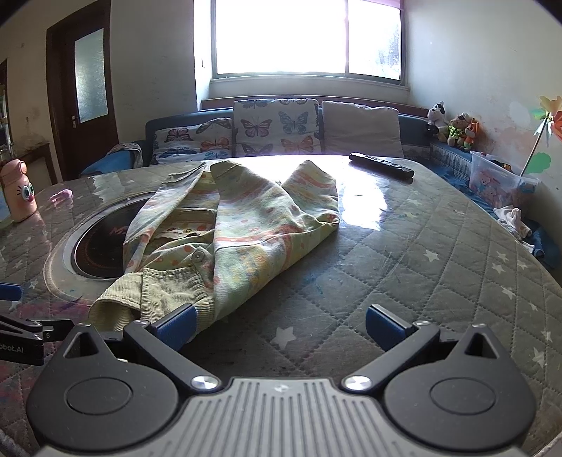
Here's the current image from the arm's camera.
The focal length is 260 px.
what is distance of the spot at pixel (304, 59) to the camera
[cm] 221.8 centimetres
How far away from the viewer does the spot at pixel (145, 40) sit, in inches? 55.7 inches
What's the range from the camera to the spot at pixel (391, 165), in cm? 52.6 centimetres
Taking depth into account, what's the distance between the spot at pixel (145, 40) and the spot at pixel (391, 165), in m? 2.182 metres
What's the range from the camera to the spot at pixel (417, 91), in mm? 2054 millimetres
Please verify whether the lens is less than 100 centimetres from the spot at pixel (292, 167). yep
